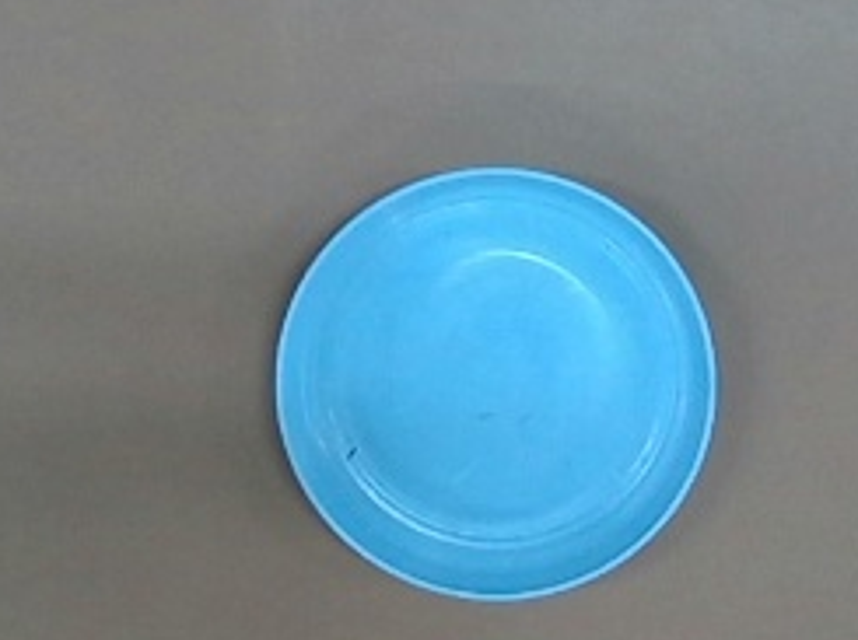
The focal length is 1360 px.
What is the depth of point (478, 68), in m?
0.616
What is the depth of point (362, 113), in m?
0.619
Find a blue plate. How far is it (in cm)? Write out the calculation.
Position in the image: (495, 382)
Edge pixels: (274, 384), (716, 384)
Span in pixels = 716 - 274 = 442 px
Physical span ≈ 19.7 cm
Distance = focal length · physical span / span in pixels = 1360 · 19.7 / 442 = 60.6 cm
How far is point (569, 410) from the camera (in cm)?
62.3
